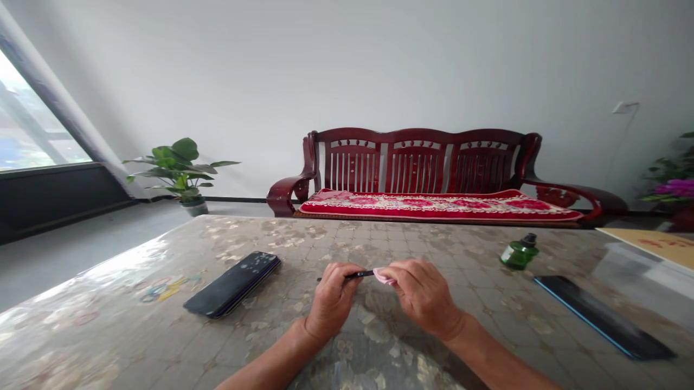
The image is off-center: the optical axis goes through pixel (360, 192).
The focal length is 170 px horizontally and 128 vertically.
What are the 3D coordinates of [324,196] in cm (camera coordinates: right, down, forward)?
(-26.2, 3.4, 123.9)

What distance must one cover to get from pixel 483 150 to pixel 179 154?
94.39 inches

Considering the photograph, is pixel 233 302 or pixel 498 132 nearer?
pixel 233 302

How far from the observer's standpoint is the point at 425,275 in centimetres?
24.3

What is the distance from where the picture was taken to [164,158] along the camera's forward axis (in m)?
1.261

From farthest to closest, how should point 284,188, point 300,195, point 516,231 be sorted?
point 300,195, point 284,188, point 516,231

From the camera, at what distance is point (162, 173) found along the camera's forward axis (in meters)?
1.379

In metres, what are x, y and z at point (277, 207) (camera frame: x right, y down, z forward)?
(-0.458, 0.109, 0.945)

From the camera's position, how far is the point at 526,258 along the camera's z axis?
0.425 m

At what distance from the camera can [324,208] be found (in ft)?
3.228

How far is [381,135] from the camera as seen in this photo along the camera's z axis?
131.5 centimetres

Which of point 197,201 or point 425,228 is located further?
point 197,201

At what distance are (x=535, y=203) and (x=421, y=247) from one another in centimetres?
119.4

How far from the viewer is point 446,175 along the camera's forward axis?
1.377 metres

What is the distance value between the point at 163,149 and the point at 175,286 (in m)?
1.684

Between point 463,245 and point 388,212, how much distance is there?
0.462 meters

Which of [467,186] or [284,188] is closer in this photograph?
[284,188]

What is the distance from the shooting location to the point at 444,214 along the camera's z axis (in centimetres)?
95.1

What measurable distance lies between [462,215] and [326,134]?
1.207m

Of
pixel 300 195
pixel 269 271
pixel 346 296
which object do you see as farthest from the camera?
pixel 300 195

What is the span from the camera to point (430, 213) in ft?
3.148

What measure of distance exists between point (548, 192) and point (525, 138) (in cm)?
54.3

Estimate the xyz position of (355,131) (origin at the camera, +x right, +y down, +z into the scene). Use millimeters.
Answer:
(-36, -636, 1330)
